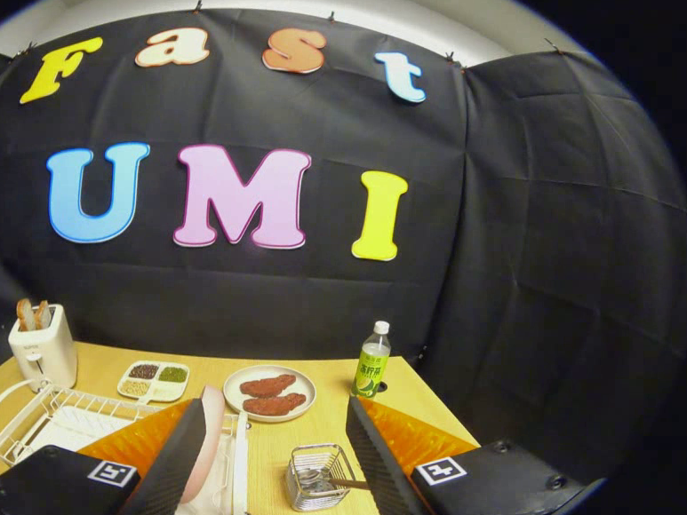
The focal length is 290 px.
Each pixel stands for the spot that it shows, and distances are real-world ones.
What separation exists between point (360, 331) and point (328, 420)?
43.0 cm

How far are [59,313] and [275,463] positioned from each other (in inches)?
23.40

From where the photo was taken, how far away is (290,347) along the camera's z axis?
824 mm

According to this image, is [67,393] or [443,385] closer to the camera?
[67,393]

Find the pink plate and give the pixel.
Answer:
(204, 441)

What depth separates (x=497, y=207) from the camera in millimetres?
916

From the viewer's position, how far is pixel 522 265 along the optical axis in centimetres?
83.7

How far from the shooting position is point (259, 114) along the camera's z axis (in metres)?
0.669

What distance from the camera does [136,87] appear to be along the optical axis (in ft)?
1.657

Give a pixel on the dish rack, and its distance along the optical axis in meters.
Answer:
(60,415), 0.262 meters

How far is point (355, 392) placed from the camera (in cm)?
58.5

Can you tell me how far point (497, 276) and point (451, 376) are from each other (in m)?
0.458

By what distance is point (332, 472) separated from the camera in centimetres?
31.7

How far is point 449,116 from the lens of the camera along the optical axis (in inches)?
36.43

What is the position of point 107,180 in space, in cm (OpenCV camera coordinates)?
(-57.5, -24.9, 53.3)

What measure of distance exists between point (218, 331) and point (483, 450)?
787 millimetres

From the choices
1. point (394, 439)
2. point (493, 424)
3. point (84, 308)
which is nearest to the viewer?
point (394, 439)

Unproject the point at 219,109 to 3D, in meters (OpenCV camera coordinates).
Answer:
(-0.293, -0.458, 0.622)
